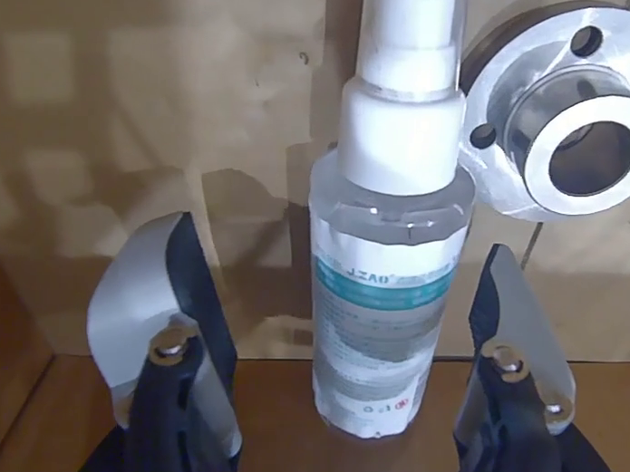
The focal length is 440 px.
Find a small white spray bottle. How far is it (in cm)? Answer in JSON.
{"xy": [393, 201], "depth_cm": 9.3}
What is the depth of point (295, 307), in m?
0.15
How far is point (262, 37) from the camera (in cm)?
10.0
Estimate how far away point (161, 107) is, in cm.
11.1
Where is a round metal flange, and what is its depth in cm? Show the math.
Position in the image: (578, 98)
Endpoints: (574, 8), (574, 215)
Apparent span = 215 − 8 = 207 px
Physical span ≈ 4.6 cm
Distance from the camera = focal length × physical span / apparent span = 440 × 4.6 / 207 = 9.8 cm
